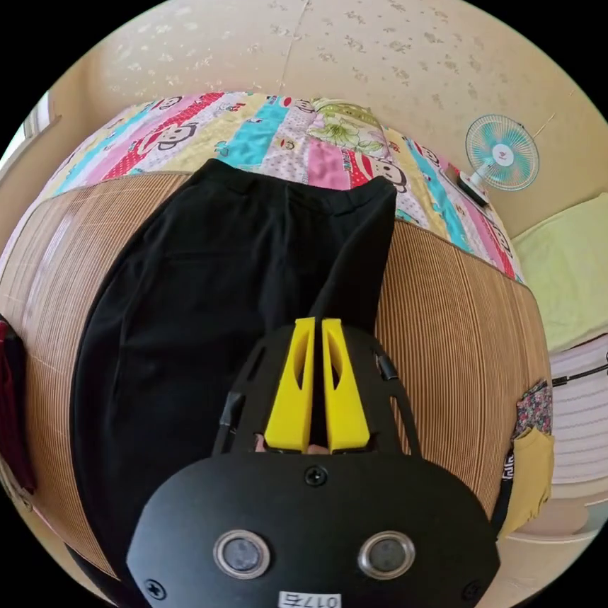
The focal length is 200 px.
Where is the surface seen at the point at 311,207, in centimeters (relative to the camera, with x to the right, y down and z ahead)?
(1.3, -17.9, 34.6)

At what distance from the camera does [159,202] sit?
0.948 ft

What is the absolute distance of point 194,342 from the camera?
21.2 cm

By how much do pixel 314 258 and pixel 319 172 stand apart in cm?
30.0

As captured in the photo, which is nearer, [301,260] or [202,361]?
[202,361]

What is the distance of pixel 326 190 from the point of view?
15.09 inches

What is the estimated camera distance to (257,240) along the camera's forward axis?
0.952ft

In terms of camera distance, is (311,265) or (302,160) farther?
(302,160)

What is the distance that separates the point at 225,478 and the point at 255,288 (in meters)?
0.237

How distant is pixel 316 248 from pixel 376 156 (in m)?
0.541

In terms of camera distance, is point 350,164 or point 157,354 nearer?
point 157,354

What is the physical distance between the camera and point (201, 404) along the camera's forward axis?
18.9 centimetres

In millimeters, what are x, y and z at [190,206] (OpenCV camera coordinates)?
(-189, -165, 283)

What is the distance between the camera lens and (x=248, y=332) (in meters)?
0.235

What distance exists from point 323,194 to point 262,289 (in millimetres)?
248

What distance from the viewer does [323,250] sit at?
1.033 ft

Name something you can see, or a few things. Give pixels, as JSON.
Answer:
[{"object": "cartoon-print quilt", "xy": [272, 136]}, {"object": "fan", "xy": [502, 153]}, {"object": "bamboo mat", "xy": [456, 345]}, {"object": "black pants", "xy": [209, 309]}]

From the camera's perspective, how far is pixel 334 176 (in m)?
0.452
